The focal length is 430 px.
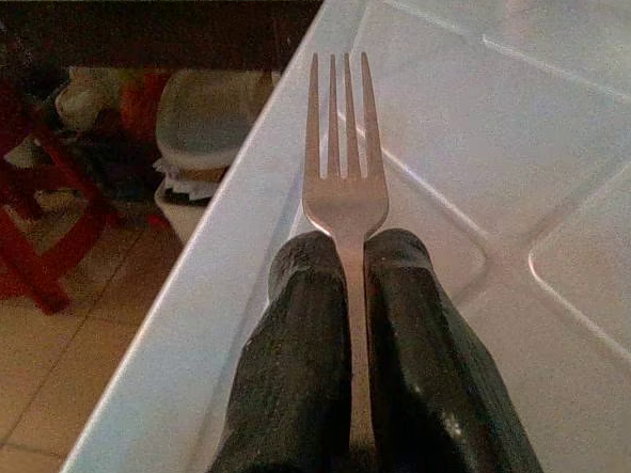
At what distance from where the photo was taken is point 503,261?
0.424 ft

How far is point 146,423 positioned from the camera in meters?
0.10

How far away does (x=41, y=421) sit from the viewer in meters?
0.84

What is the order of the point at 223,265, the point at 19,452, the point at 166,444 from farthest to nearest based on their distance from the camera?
the point at 19,452 > the point at 223,265 > the point at 166,444

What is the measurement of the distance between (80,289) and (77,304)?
0.04 metres

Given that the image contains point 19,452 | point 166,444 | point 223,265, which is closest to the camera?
point 166,444

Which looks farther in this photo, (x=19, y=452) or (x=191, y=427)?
(x=19, y=452)

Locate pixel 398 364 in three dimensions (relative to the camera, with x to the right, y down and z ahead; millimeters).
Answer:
(12, 19, 63)

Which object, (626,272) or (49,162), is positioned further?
(49,162)

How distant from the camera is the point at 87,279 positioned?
983 mm

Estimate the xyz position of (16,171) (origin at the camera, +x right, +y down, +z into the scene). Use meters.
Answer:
(-0.663, -0.145, 0.951)

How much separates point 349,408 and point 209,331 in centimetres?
6.2

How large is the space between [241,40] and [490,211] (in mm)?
324

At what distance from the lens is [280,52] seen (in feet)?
1.28

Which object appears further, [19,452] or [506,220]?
[19,452]

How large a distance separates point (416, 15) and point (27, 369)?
980 millimetres

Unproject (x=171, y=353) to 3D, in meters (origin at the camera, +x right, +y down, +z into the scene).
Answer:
(-0.038, 0.031, 0.114)

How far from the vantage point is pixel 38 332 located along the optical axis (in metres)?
0.92

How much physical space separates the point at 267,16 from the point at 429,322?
14.28 inches

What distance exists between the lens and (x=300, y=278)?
2.92 inches

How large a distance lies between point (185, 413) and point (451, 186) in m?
0.11

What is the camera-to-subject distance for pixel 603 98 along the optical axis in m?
0.20

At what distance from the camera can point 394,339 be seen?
6.6 cm
